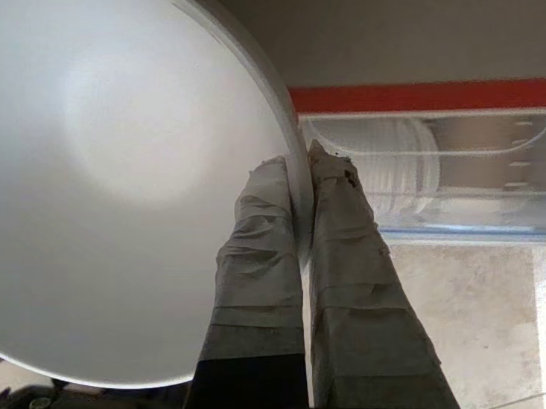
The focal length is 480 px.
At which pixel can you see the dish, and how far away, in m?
[43,147], 0.156 m

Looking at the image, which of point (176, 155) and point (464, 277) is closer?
point (176, 155)

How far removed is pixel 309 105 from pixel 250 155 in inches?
1.55

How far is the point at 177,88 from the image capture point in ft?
0.49

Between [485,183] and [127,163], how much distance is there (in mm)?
280

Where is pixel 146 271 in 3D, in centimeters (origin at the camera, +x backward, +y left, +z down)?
(-16.1, 4.2, 2.2)

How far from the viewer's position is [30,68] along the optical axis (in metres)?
0.14

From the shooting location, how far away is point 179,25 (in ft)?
0.43

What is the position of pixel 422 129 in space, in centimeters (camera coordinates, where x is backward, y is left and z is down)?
(-37.8, -11.7, -5.9)

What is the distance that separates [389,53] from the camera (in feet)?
0.55

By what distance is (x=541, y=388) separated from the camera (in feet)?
2.08

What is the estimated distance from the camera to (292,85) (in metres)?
0.17

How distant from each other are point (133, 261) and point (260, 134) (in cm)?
6.3

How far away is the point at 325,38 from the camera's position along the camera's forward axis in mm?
171

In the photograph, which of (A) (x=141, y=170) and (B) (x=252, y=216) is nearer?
(B) (x=252, y=216)

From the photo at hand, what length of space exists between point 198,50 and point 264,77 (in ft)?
0.14

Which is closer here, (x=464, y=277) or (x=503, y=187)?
(x=503, y=187)

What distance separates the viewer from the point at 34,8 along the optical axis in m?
0.12
